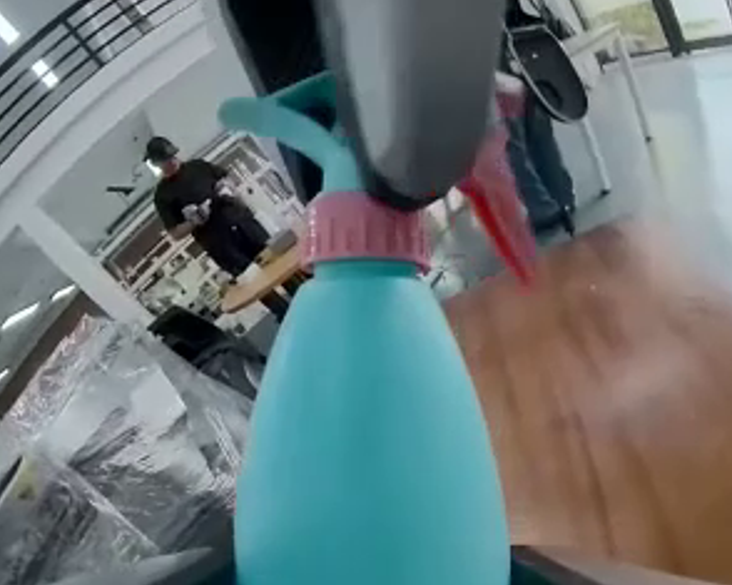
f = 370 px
Locate a pink collar and estimate the distance from the camera (m). Don't guess: give skip if it isn't shown.
Answer:
<379, 230>, 0.08 metres
Is it more than 6 metres from the camera to the surface at <93, 65>? Reply YES or NO.
Answer:
NO
Point to the bottle, then give the depth in m. Don't guess: give skip if it isn't shown.
Answer:
<362, 538>, 0.06 metres
